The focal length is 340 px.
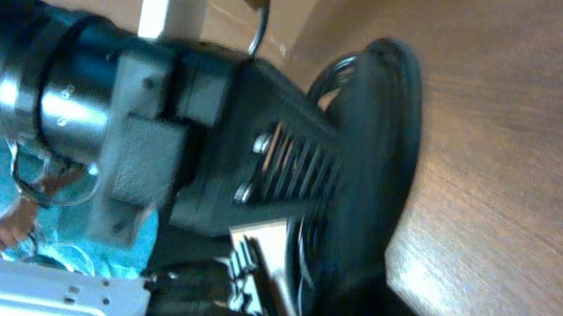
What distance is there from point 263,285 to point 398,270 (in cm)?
23.4

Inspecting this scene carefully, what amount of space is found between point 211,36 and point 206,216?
744 millimetres

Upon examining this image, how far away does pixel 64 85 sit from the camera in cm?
11.3

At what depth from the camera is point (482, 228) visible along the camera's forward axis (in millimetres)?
253

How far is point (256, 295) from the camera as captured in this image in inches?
17.92

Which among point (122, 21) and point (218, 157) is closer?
point (218, 157)

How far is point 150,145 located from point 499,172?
0.265 metres

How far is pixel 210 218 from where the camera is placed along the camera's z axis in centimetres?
12.6

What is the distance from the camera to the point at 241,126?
0.117 metres

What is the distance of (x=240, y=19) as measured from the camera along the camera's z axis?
79.5 centimetres

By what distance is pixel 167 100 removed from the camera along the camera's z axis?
9.5 cm

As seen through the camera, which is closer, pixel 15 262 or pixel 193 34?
pixel 193 34

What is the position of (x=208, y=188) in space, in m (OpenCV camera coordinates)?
(-0.026, 0.011, 0.122)

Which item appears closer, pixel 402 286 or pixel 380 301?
pixel 380 301

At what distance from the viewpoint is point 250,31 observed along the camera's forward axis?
0.809m

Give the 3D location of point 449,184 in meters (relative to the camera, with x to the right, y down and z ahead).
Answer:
(0.149, 0.024, 0.295)

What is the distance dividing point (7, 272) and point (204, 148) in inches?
11.71
